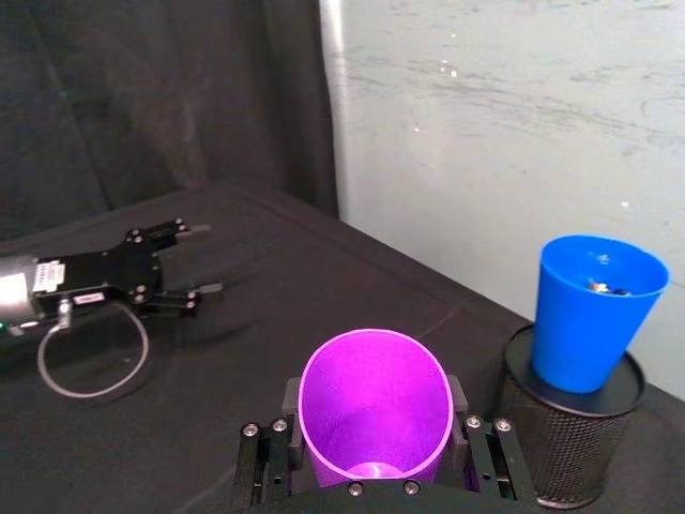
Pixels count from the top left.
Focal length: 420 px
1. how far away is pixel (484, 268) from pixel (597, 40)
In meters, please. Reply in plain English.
distance from pixel (597, 40) to pixel (484, 268) is roughly 0.420 meters
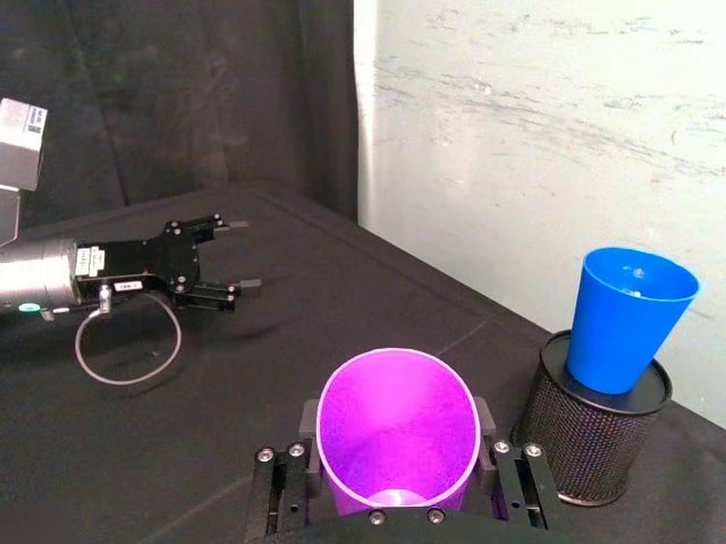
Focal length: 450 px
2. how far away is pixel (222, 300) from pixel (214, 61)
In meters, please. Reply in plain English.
distance from pixel (214, 61) to pixel (222, 300) is roughly 0.548 meters
